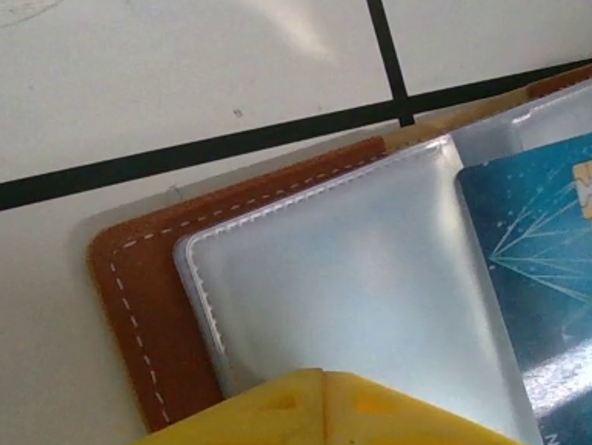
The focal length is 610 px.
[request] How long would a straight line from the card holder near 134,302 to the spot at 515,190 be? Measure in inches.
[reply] 2.8
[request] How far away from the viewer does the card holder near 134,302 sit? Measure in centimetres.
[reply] 9.3
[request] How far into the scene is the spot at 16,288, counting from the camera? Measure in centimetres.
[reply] 8.8
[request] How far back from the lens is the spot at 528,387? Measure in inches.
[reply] 4.6
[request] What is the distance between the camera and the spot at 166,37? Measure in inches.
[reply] 4.0
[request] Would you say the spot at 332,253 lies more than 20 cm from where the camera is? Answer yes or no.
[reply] no
